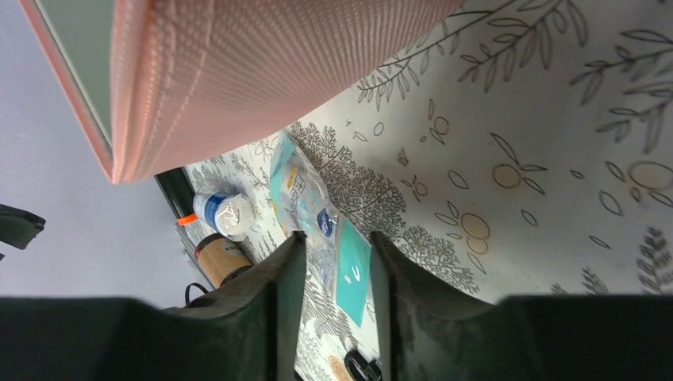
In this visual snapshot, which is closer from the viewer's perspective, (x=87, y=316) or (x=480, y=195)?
(x=87, y=316)

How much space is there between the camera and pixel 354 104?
0.145 m

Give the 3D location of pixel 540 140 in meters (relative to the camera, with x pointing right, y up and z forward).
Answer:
(0.055, 0.015, 0.092)

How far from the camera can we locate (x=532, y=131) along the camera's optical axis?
93 millimetres

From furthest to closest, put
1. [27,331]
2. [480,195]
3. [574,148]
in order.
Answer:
[480,195] → [574,148] → [27,331]

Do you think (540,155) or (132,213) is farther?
(132,213)

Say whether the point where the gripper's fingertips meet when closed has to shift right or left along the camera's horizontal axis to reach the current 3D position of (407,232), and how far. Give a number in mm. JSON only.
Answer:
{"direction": "right", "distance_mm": 31}

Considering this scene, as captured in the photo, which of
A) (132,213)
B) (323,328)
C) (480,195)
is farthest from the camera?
(132,213)

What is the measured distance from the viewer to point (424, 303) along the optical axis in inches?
2.79

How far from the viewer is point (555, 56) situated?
82mm

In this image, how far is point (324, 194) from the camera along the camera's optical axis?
18.6 cm

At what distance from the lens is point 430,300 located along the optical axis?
0.074m

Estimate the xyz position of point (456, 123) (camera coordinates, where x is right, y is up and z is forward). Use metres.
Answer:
(0.038, 0.023, 0.110)

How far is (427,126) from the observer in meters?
0.120

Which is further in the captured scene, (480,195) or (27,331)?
(480,195)

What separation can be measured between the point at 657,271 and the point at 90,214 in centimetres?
75.4

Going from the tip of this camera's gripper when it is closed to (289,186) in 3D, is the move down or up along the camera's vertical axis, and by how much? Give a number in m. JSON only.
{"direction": "up", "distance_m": 0.023}

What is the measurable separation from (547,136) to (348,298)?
15.5cm

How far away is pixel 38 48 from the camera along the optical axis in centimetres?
49.0

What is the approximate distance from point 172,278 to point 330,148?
0.750 metres

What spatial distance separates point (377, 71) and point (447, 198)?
2.11 inches

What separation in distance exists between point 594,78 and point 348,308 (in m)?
0.182

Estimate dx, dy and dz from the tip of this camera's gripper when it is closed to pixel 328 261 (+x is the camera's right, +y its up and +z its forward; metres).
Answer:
(-0.006, -0.023, 0.064)

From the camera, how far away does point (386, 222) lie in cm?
16.0

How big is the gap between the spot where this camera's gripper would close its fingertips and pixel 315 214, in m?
0.045

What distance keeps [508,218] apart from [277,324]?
78 millimetres

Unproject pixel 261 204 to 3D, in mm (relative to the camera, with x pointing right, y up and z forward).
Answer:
(-63, -8, 278)
